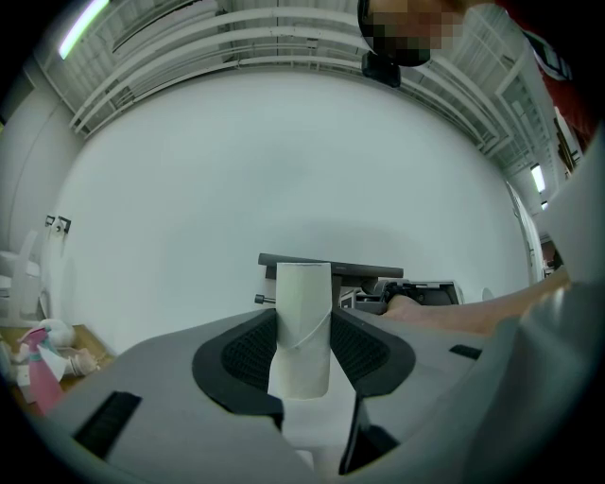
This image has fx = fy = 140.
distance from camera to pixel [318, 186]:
39.2 cm
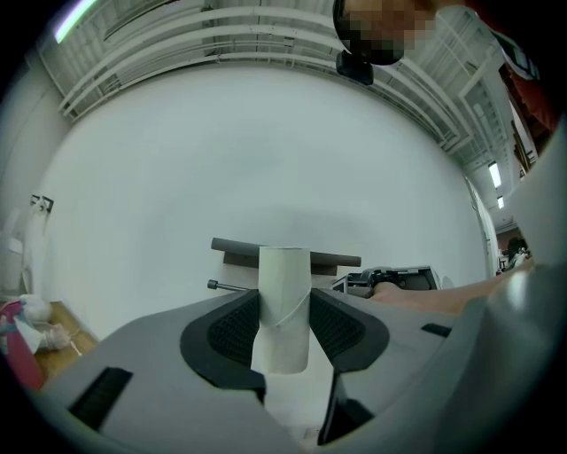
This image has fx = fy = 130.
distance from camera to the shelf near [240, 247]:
20.4 cm
